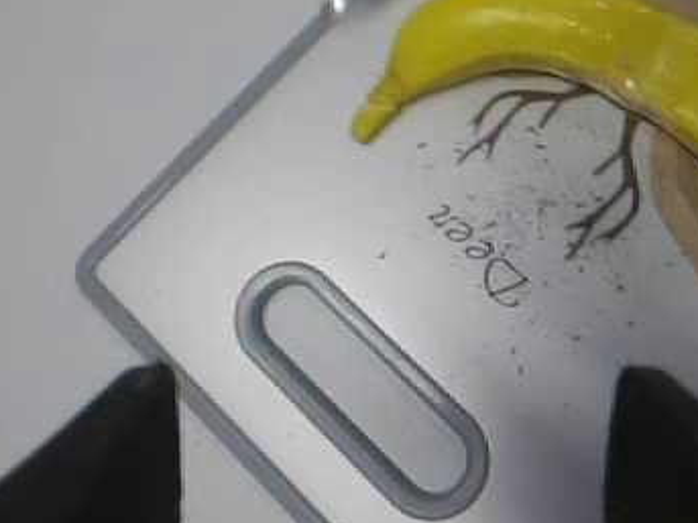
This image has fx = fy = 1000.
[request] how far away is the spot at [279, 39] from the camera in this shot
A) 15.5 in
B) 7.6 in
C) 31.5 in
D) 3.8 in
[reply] A
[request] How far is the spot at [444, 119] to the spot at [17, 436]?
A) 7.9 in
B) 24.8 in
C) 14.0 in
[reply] A
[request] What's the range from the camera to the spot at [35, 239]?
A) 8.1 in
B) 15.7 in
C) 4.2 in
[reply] B
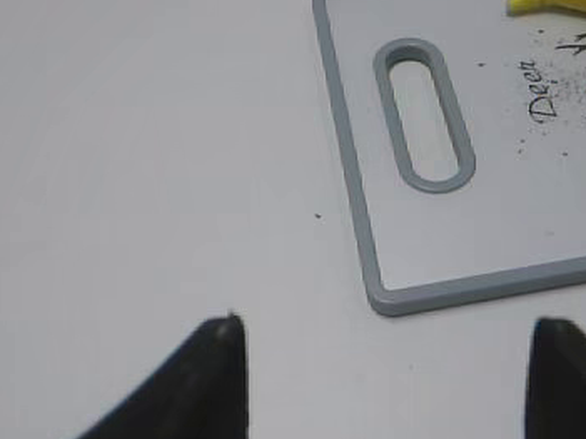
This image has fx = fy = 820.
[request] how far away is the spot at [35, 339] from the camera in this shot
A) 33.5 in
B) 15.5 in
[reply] B
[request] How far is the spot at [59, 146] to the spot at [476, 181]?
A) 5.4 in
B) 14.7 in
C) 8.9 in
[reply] C
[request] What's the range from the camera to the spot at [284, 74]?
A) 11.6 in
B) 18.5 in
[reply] B
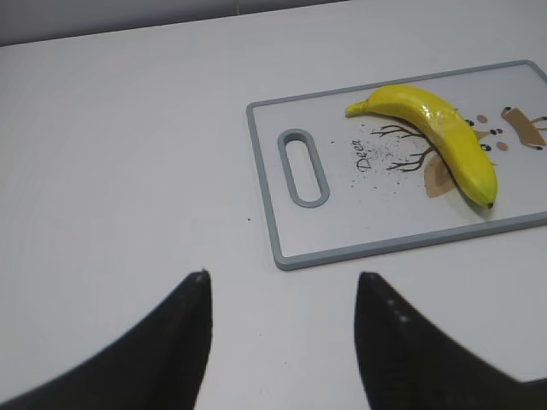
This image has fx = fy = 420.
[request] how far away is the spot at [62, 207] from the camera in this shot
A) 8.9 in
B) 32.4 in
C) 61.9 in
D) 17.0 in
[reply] D
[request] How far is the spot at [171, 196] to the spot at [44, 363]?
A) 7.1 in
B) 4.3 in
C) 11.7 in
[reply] A
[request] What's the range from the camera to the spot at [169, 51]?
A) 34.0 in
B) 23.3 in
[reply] B
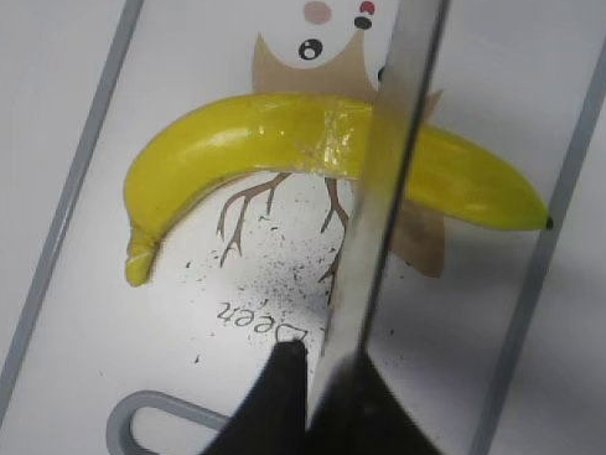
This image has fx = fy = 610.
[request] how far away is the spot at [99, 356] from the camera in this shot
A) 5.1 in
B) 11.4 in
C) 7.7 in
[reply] B
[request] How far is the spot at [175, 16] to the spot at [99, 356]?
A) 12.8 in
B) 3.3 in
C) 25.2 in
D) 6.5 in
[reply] D
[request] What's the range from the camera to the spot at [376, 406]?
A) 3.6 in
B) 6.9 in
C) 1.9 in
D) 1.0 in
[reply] A
